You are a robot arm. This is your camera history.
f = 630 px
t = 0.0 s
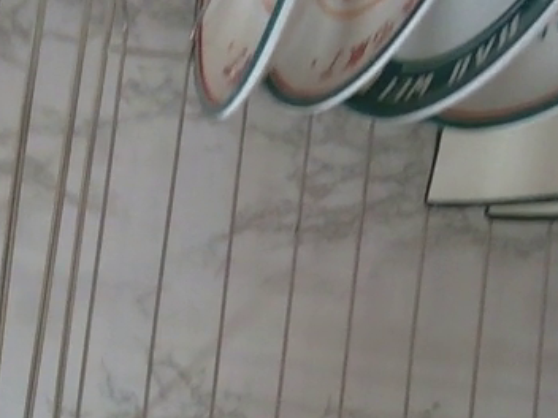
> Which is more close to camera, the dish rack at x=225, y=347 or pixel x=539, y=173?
pixel x=539, y=173
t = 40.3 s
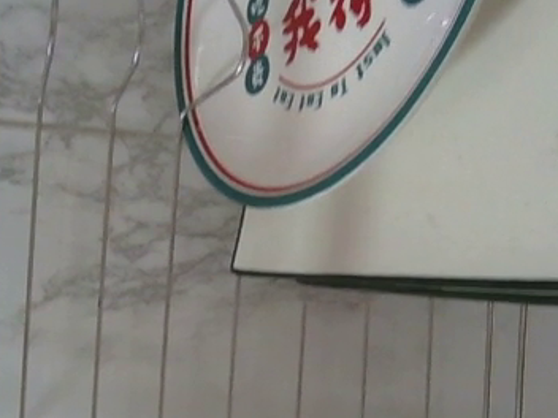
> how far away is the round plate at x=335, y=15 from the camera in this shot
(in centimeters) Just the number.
21.7
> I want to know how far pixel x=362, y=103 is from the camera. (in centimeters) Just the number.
19.8
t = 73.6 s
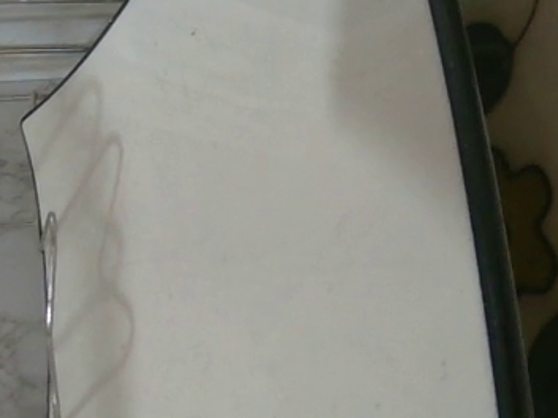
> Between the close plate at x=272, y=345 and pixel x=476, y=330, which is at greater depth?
close plate at x=272, y=345
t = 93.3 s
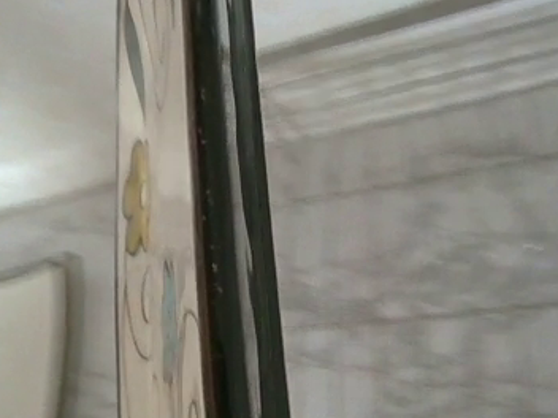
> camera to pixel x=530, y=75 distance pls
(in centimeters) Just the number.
48.7
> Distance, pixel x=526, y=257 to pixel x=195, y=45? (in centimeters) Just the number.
41.6
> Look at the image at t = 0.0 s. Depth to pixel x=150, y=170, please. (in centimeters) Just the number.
31.7
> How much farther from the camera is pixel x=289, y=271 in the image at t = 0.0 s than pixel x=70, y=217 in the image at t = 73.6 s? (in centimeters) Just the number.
6.6
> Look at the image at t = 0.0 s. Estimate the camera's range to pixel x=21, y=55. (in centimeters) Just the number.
32.1
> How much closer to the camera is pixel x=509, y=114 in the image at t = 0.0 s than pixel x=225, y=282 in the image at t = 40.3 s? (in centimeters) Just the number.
6.8
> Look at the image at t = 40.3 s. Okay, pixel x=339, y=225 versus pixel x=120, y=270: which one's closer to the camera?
pixel x=339, y=225
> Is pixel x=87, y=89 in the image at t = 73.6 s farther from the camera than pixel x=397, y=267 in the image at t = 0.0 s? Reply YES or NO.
NO.
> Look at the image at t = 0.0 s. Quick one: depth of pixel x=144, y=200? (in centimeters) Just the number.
31.5
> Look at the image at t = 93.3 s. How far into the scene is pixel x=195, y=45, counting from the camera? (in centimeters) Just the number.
7.0
